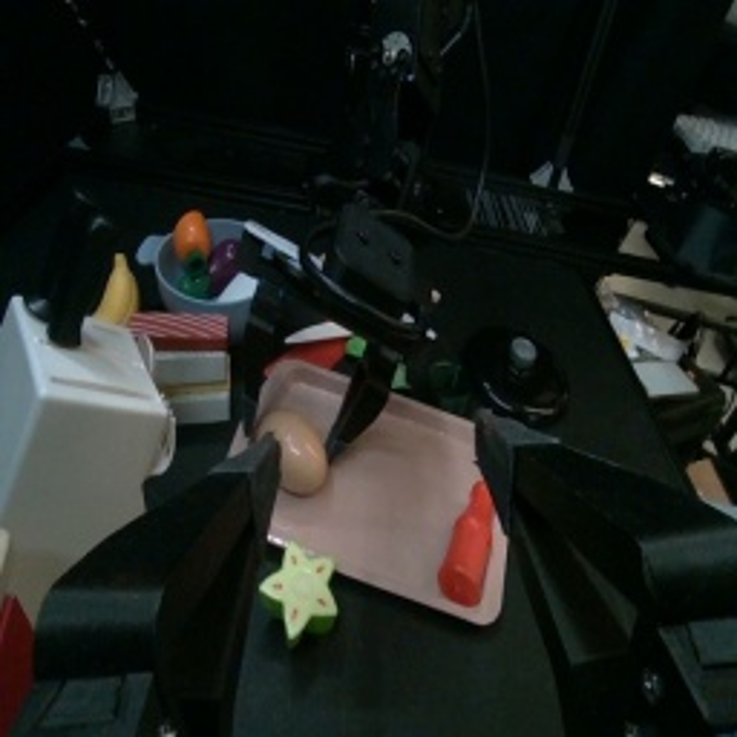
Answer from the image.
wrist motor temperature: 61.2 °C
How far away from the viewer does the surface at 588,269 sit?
about 642mm
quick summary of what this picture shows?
A dark tabletop seen between two black gripper jaws, with another black robot gripper reaching over a pink tray, and toy food, a light-coloured bowl and a white block with a black handle around it.
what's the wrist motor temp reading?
The wrist motor temperature reads 61.2 °C.
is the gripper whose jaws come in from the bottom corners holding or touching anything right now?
No, its jaws are open and there's nothing gripped between them.
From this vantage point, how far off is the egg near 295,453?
about 334mm
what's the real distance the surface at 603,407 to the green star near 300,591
about 352mm
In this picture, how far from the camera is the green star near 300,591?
about 275mm
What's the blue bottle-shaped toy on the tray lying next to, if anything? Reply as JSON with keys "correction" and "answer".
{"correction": "the bottle-shaped toy on the tray is red, not blue", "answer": "it lies near the tray's right edge"}
